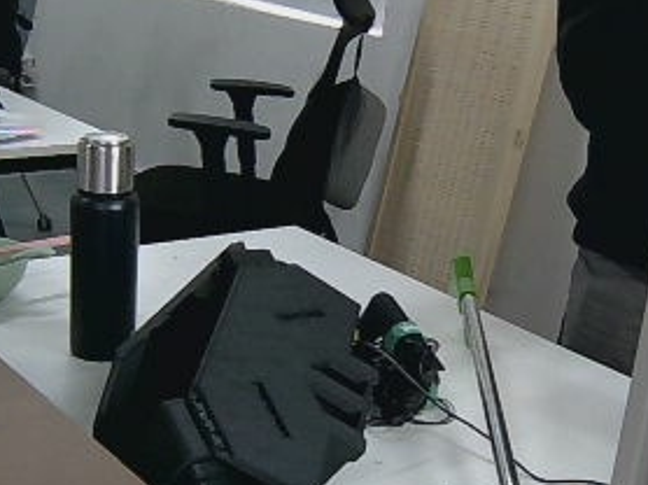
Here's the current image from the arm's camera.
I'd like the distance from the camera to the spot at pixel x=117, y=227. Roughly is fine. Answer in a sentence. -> I'd estimate 117 cm.
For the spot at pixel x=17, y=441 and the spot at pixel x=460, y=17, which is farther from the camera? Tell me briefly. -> The spot at pixel x=460, y=17.
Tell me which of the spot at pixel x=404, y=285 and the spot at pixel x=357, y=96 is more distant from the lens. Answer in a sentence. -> That's the spot at pixel x=357, y=96.
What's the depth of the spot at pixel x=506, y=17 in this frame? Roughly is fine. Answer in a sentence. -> I'd say 267 cm.
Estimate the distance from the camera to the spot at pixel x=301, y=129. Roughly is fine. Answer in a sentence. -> The spot at pixel x=301, y=129 sits about 283 cm away.
